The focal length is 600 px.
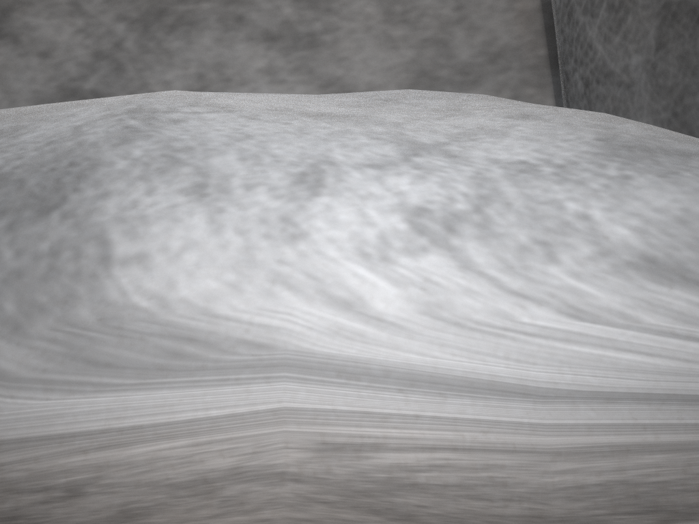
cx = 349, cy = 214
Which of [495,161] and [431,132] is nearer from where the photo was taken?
[495,161]

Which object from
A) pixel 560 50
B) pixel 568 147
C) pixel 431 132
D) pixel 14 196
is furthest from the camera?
pixel 560 50

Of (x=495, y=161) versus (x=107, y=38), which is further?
(x=107, y=38)

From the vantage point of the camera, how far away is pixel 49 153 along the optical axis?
0.19 meters

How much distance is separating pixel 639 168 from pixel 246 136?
13cm

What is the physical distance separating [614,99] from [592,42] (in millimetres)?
38

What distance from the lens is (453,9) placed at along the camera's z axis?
43cm

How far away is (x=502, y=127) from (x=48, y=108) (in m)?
0.19

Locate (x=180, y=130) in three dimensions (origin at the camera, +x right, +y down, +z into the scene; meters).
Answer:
(-0.06, -0.03, 0.20)

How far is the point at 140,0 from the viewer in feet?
1.46

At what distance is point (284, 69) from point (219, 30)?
6cm

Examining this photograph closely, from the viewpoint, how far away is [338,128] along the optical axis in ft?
0.72

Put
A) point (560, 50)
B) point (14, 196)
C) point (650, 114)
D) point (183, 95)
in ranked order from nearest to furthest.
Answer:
1. point (14, 196)
2. point (183, 95)
3. point (650, 114)
4. point (560, 50)

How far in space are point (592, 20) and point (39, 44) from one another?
0.39m

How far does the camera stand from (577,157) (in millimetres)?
194

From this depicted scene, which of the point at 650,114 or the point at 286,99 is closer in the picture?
the point at 286,99

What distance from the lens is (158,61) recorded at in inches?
17.4

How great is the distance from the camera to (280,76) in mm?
439

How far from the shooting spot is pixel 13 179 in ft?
0.60

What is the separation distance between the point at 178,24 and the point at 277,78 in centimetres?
8

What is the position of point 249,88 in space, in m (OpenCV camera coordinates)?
(-0.07, -0.09, 0.44)

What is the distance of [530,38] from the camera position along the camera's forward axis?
0.43 m

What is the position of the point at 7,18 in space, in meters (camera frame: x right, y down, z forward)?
(-0.25, -0.15, 0.45)
